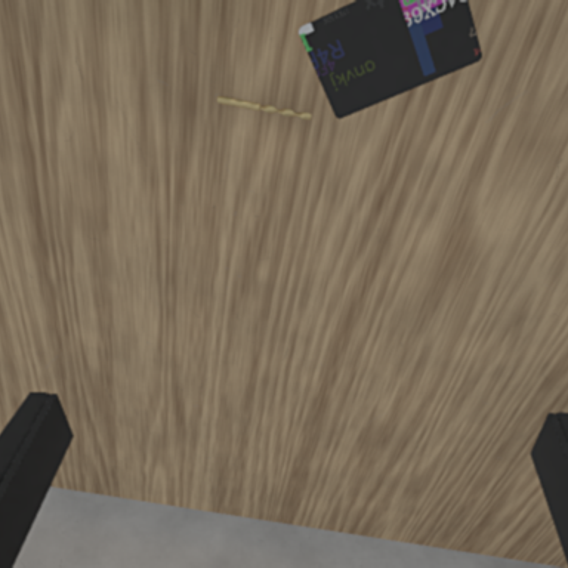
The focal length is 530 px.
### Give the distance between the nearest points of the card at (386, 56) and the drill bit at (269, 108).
0.012 m

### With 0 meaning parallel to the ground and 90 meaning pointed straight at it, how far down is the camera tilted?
51 degrees

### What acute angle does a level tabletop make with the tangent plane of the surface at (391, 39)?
0 degrees

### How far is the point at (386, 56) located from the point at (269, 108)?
0.071 m

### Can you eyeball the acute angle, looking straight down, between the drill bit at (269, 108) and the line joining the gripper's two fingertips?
8 degrees

